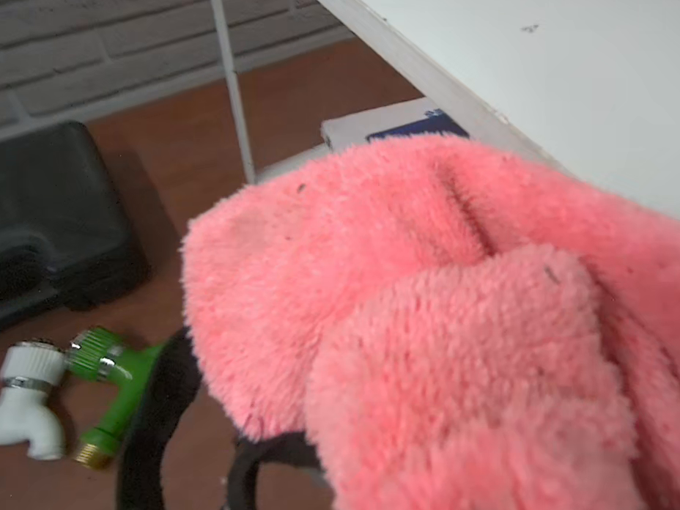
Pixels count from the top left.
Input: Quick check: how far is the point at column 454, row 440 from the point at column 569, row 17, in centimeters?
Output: 15.2 centimeters
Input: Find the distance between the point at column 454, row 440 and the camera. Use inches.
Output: 2.3 inches or so.
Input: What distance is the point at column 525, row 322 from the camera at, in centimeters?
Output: Around 6.2 centimeters.
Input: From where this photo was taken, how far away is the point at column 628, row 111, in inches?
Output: 4.9 inches from the camera.
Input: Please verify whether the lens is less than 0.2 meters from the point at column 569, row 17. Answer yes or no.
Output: Yes
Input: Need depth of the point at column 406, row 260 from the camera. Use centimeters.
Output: About 7.6 centimeters from the camera.
